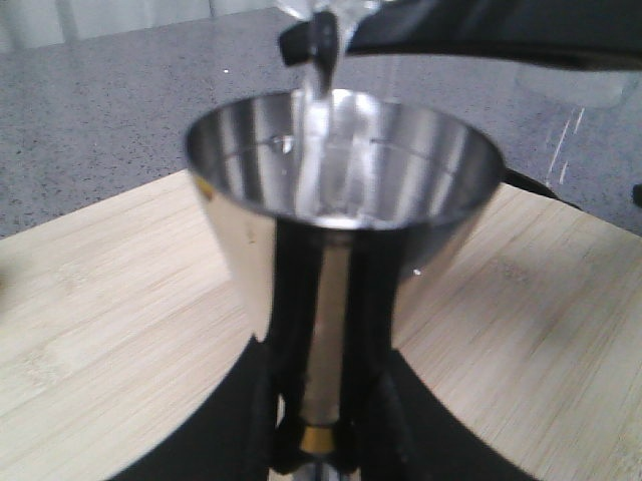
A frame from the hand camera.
What's the distance from my viewpoint to point x=50, y=28, in meters? Answer: 0.538m.
farther from camera: point x=34, y=412 than point x=262, y=319? Answer: Yes.
State how much farther from the camera point x=80, y=279 is than point x=247, y=137. In meters, please. Answer: 0.124m.
Checking: how far is point x=259, y=165 from my camera right now, in meters? Answer: 0.109m.
Estimate the camera's range to point x=315, y=69. In meters, please. Answer: 0.093m.
